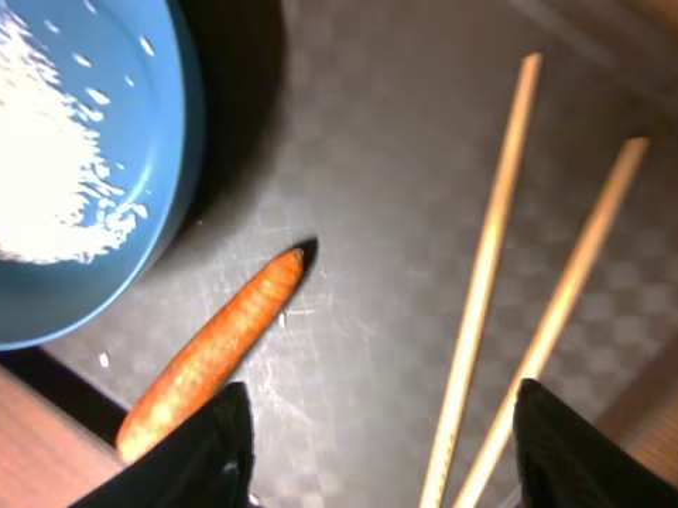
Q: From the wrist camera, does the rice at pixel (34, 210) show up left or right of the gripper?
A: Left.
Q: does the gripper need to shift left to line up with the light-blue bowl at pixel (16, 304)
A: Yes.
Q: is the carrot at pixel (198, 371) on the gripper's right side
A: No.
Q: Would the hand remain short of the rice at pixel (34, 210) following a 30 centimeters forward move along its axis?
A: No.
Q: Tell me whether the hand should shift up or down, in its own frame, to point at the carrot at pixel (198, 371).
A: Down.
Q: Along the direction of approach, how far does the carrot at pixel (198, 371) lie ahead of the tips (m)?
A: 0.094 meters.
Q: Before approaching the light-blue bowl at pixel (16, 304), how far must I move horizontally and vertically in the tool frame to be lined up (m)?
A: Left: 0.180 meters and down: 0.042 meters.
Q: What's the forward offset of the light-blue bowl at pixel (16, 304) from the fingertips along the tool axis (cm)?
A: 11.5 centimeters.
